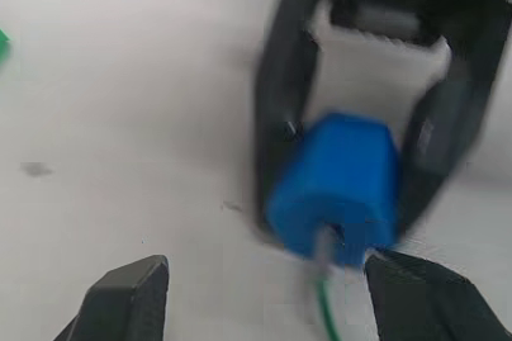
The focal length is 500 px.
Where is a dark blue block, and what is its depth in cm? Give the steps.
Position in the image: (340, 181)
Edge pixels: (282, 175), (394, 200)
Size in pixels = sqrt((394 - 282)^2 + (200 - 175)^2) = 115 px
Physical size ≈ 2.8 cm
Distance from the camera = focal length * physical size / size in pixels = 500 * 2.8 / 115 = 12.2 cm
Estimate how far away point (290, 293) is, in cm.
12.9
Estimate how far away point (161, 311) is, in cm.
8.7
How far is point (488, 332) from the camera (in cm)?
6.5
